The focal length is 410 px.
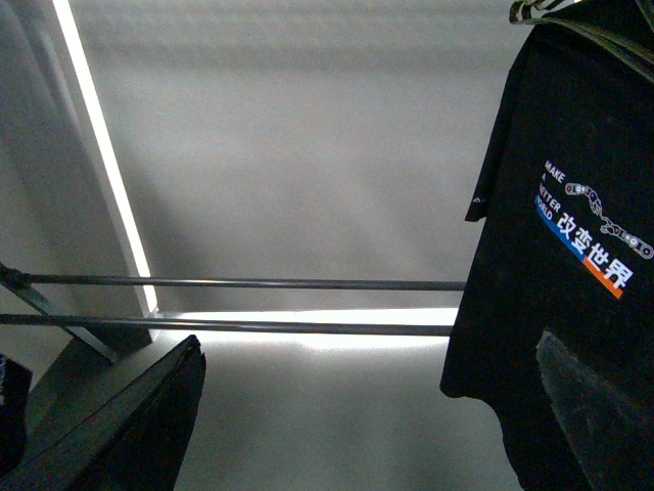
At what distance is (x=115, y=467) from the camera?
66 millimetres

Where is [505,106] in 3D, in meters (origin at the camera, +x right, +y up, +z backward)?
(0.277, 0.223, -0.629)

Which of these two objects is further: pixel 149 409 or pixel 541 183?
pixel 541 183

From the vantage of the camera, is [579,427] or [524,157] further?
[524,157]

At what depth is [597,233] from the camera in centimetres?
50.6

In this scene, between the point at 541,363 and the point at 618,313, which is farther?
the point at 618,313

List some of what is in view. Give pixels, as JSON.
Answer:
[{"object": "black t-shirt", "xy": [572, 153]}]

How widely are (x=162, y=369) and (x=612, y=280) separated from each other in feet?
1.81

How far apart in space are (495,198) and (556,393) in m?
0.65

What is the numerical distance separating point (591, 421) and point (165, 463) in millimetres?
86

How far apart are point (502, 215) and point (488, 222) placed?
31 mm

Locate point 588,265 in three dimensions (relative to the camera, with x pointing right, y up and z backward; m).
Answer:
(0.339, -0.020, -0.525)

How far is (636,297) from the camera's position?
450 mm

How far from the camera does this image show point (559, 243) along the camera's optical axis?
0.57 meters

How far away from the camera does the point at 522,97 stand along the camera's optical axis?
59.1 cm

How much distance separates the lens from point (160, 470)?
80 mm

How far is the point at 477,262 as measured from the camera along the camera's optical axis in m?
0.75

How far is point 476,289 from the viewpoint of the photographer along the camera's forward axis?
758mm
